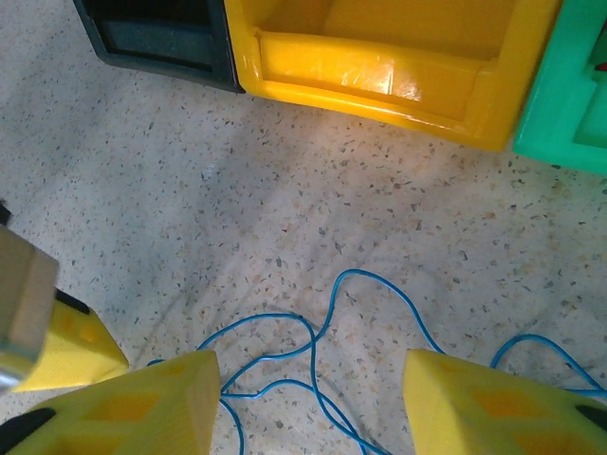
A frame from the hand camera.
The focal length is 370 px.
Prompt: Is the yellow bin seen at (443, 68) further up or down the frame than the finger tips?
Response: up

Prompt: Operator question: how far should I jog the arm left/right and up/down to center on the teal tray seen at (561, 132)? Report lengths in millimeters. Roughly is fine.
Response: right 76 mm; up 50 mm

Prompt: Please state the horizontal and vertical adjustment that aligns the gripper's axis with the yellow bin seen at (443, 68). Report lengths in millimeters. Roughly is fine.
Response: right 45 mm; up 66 mm

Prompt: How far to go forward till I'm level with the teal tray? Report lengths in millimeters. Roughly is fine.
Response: 46 mm

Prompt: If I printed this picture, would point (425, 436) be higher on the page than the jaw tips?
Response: no

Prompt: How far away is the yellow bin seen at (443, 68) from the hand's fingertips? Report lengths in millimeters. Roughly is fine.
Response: 105 mm

